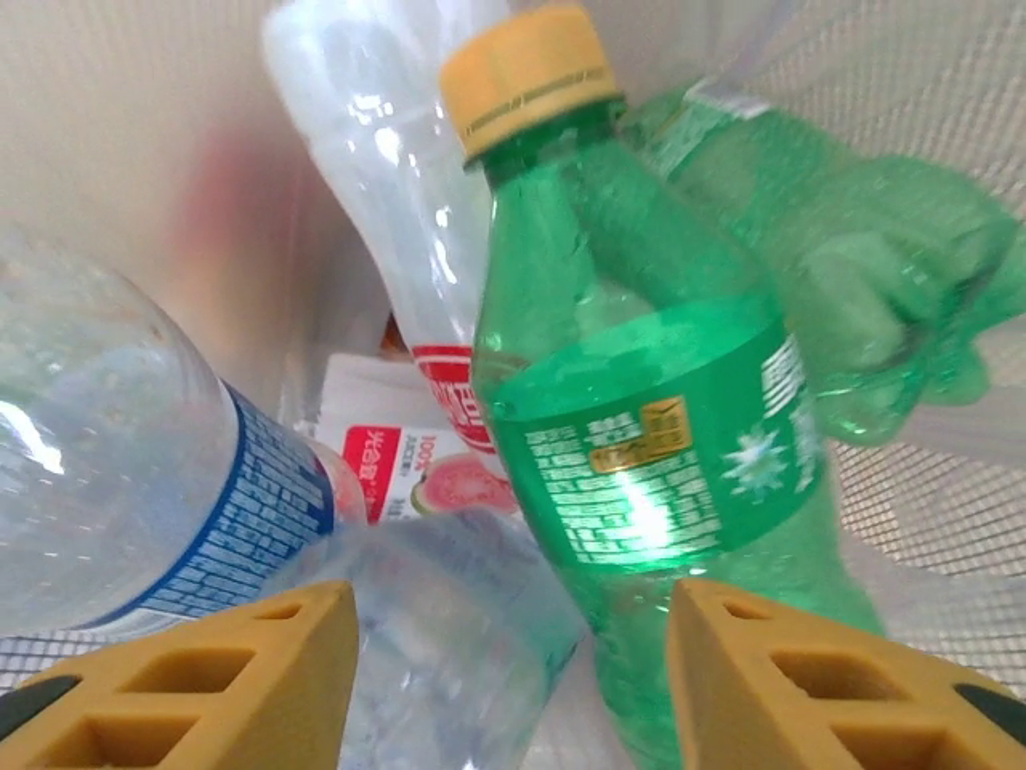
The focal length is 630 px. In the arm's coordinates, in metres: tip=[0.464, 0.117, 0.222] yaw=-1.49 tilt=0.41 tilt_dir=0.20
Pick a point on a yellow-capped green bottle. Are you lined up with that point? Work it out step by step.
Yellow-capped green bottle: at (642, 466)
Spot straight below the gripper: (522, 546)
Offset right in the picture ~ 0.021 m
Offset up in the picture ~ 0.018 m
Picture right, in the arm's axes = (cos(yaw), sin(yaw)) = (cos(-1.49), sin(-1.49)) = (0.081, -0.997)
Picture up, in the arm's axes = (-sin(yaw), cos(yaw)) = (0.997, 0.081)
Move = offset right * picture right + offset up * picture up = 0.021 * (0.081, -0.997) + 0.018 * (0.997, 0.081) = (0.020, -0.019) m
New position = tip + move = (0.464, 0.117) + (0.020, -0.019) = (0.484, 0.098) m
Length of the move = sqrt(0.020**2 + (-0.019)**2) = 0.028 m
Lined up (within 0.02 m)? 0.028 >= 0.02, so no
